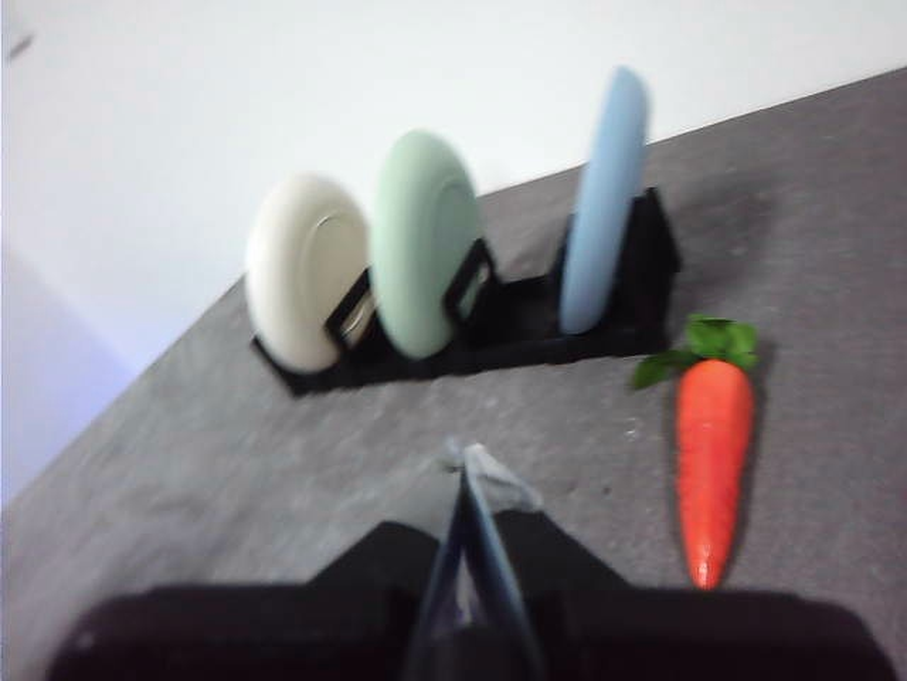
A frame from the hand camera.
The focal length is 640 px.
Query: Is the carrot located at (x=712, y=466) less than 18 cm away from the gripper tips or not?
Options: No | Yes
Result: No
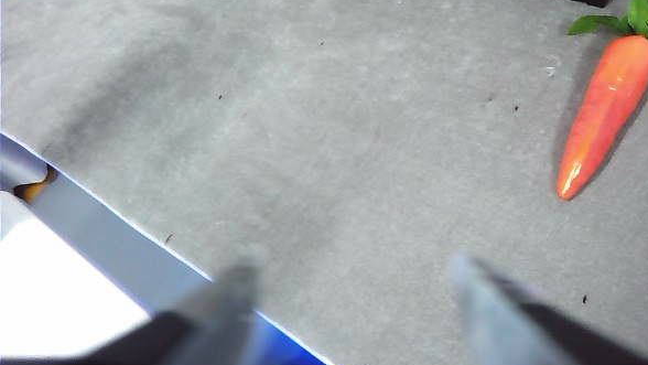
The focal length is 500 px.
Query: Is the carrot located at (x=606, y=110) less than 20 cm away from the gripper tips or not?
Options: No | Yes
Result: No
